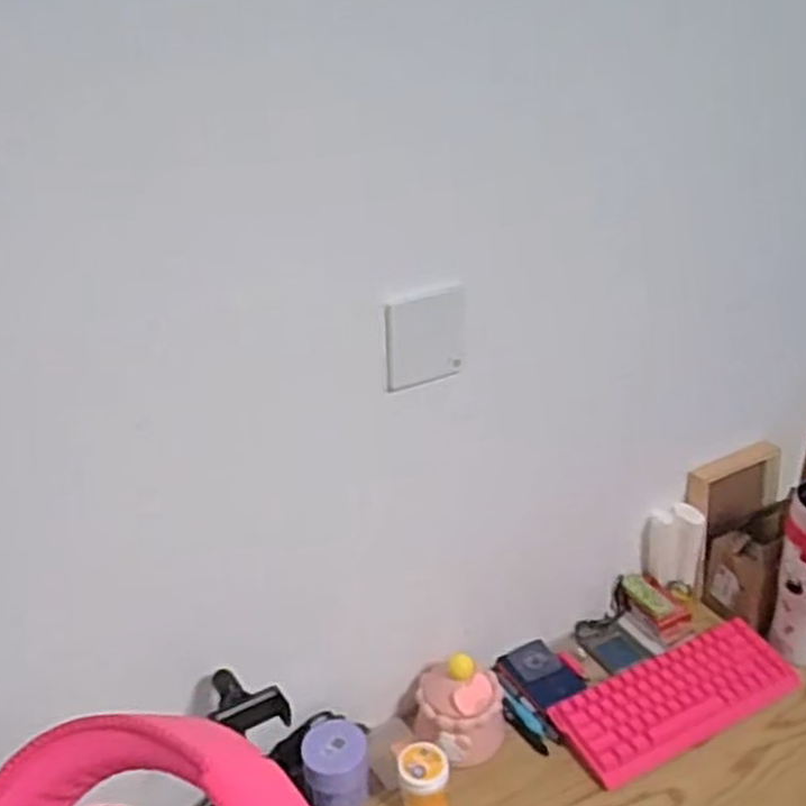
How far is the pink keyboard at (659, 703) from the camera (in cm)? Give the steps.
Endpoints: (574, 755), (773, 649)
True size ≈ 26.9 cm
Size in the image = sqrt((773 - 574)^2 + (755 - 649)^2) = 225 px
Focal length ≈ 880 px
Depth = focal length * true size / size in the image = 880 * 26.9 / 225 = 105.2 cm
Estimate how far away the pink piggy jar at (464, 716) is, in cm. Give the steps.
Endpoints: (458, 652), (458, 768)
True size ≈ 13.0 cm
Size in the image = 768 - 652 = 116 px
Depth = focal length * true size / size in the image = 880 * 13.0 / 116 = 98.6 cm
